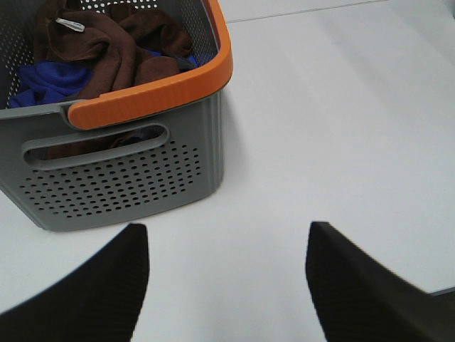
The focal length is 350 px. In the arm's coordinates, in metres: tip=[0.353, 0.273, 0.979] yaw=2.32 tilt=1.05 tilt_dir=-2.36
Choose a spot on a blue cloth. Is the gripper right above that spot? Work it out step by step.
Blue cloth: pixel (43, 82)
Where the gripper would land: below the image
Error right in the image ≈ -0.238 m
Error up in the image ≈ 0.305 m
Image right, in the arm's axes = (cos(yaw), sin(yaw)) = (cos(2.32), sin(2.32)) = (-0.681, 0.732)
Image up, in the arm's axes = (-sin(yaw), cos(yaw)) = (-0.732, -0.681)
Move = error right × image right + error up × image up = -0.238 × (-0.681, 0.732) + 0.305 × (-0.732, -0.681) = (-0.061, -0.382) m
Goal = tip + move = (0.353, 0.273) + (-0.061, -0.382) = (0.292, -0.109) m
Length of the move = √((-0.061)² + (-0.382)²) = 0.387 m
Lined up (within 0.02 m)? 0.387 ≥ 0.02, so no
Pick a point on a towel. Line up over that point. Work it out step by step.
Towel: pixel (124, 50)
Where the gripper would land: below the image
Error right in the image ≈ -0.133 m
Error up in the image ≈ 0.334 m
Image right, in the arm's axes = (cos(yaw), sin(yaw)) = (cos(2.32), sin(2.32)) = (-0.681, 0.732)
Image up, in the arm's axes = (-sin(yaw), cos(yaw)) = (-0.732, -0.681)
Move = error right × image right + error up × image up = -0.133 × (-0.681, 0.732) + 0.334 × (-0.732, -0.681) = (-0.154, -0.325) m
Goal = tip + move = (0.353, 0.273) + (-0.154, -0.325) = (0.199, -0.052) m
Length of the move = √((-0.154)² + (-0.325)²) = 0.360 m
Lined up before moving (within 0.02 m)? 0.360 ≥ 0.02, so no
